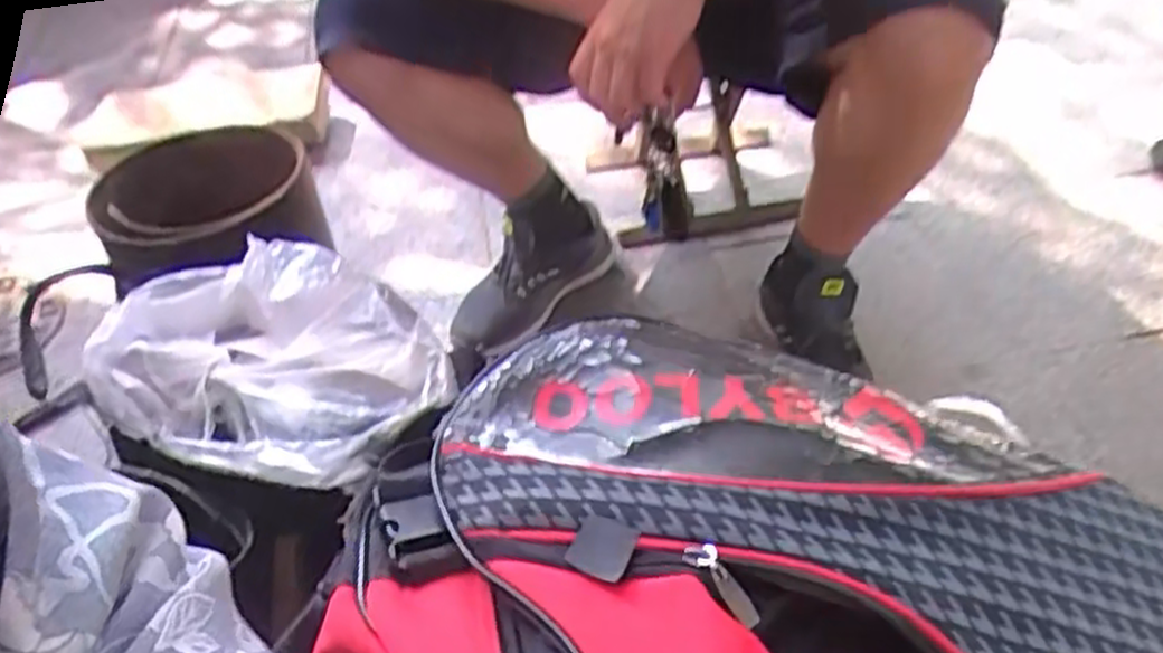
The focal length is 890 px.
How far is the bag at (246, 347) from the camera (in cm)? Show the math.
Endpoints: (82, 368), (453, 368)
True size ≈ 34.0 cm
Apparent size = 453 - 82 = 371 px
Distance = focal length · true size / apparent size = 890 · 34.0 / 371 = 81.6 cm
